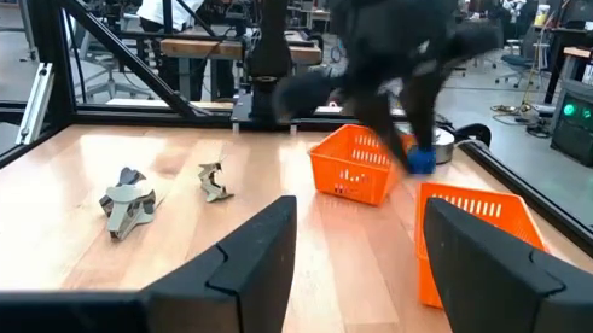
Prompt: How long would a straight line from pixel (567, 51) to pixel (445, 65) be, in cm? Round it. Digits only.
Response: 354

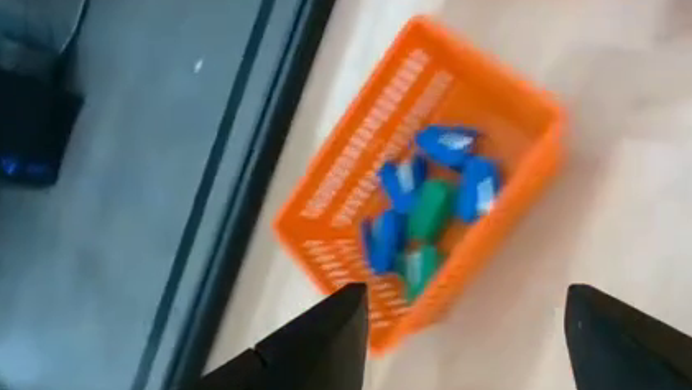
Prompt: How long would a straight line from the orange basket at (419, 218) to pixel (7, 237) be, in cm? Round it. Digits only.
Response: 292

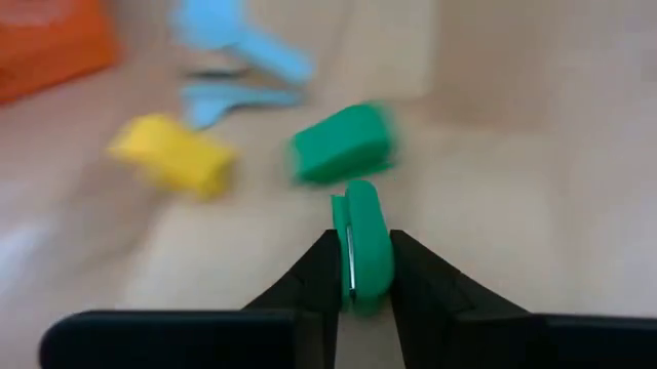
Prompt: How long would a straight line from the yellow block at (172, 154) to the green block at (342, 144) be, in cm? Round it. Digits only.
Response: 5

